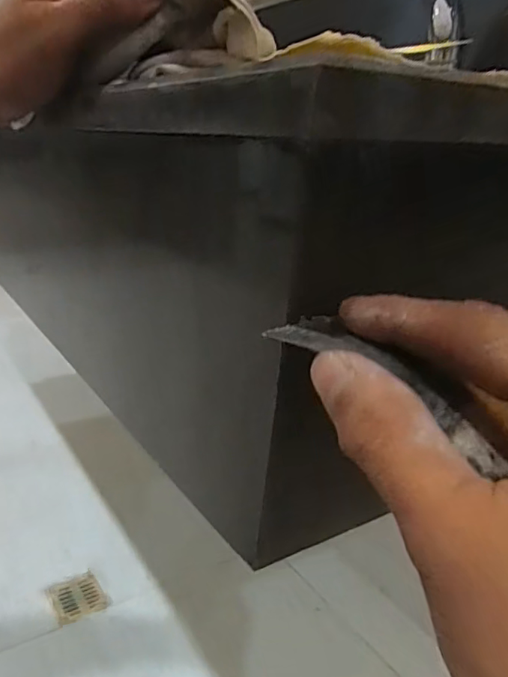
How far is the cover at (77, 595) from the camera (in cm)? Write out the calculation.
Edges: (51, 608), (102, 587)
Physical size ≈ 10.4 cm
Size in pixels = √((102 − 51)² + (608 − 587)²) = 55 px
Focal length ≈ 520 px
Distance = focal length × physical size / size in pixels = 520 × 10.4 / 55 = 98.3 cm
